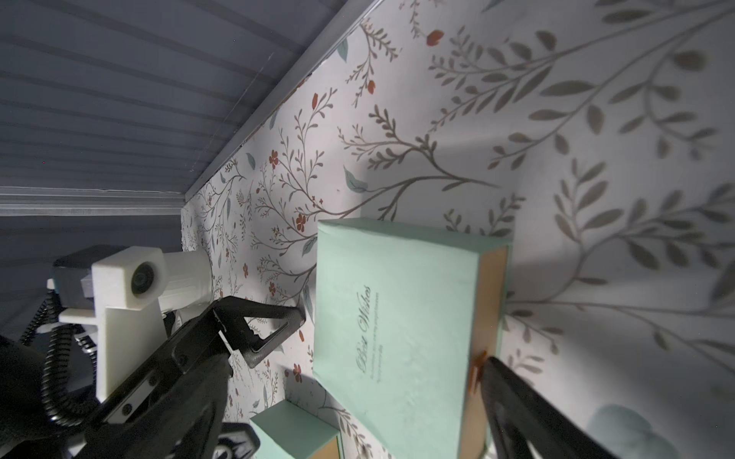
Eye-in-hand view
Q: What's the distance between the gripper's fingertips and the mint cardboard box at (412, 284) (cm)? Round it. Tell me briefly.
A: From the end effector fingertips to the mint cardboard box at (412, 284) it is 4 cm.
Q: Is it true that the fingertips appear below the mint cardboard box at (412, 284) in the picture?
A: Yes.
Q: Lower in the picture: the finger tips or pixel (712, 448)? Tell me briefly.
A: In the picture, pixel (712, 448) appears lower than the finger tips.
